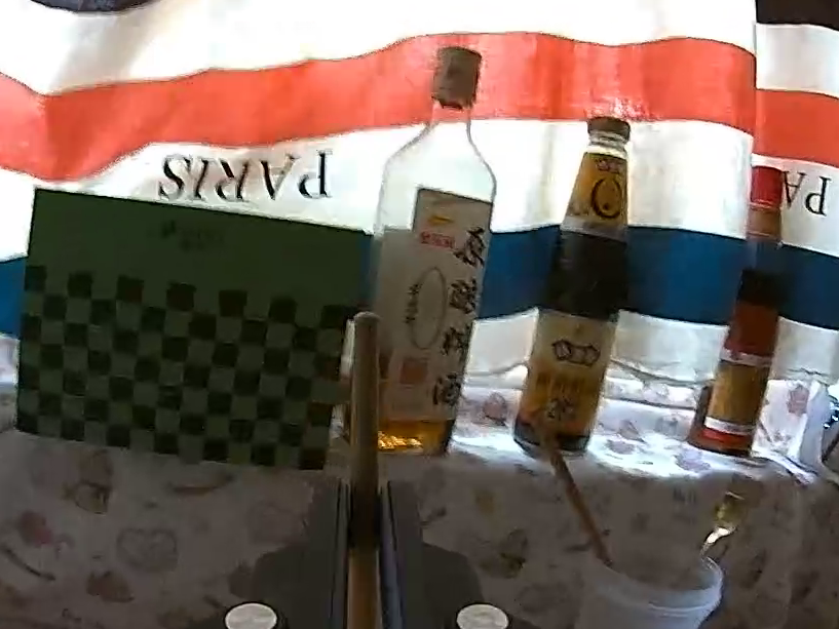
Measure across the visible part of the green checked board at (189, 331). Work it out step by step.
Physical size: about 13.0 cm
Edge pixels: (173, 455), (206, 209)
Apparent size = sqrt((206 - 173)^2 + (455 - 209)^2) = 248 px
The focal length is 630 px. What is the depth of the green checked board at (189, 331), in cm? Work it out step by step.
Depth = focal length * physical size / apparent size = 630 * 13.0 / 248 = 33.0 cm
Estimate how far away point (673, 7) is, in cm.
37.1
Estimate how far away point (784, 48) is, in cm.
42.9
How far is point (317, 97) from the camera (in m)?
0.417
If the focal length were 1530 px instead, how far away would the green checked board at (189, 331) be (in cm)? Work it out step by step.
Depth = focal length * physical size / apparent size = 1530 * 13.0 / 248 = 80.2 cm
